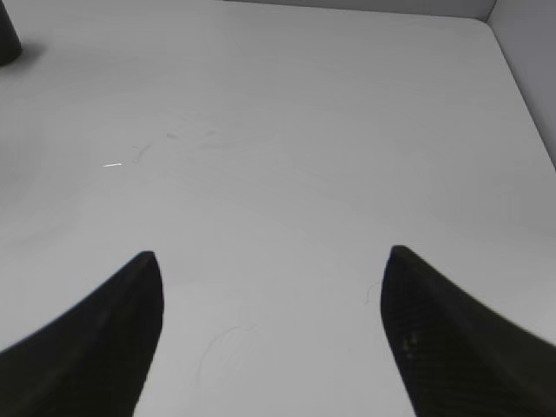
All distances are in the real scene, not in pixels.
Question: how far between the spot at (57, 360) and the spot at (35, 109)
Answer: 47.4 cm

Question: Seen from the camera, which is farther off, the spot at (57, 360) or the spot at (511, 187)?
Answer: The spot at (511, 187)

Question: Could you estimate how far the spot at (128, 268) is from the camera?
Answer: 10.4 cm

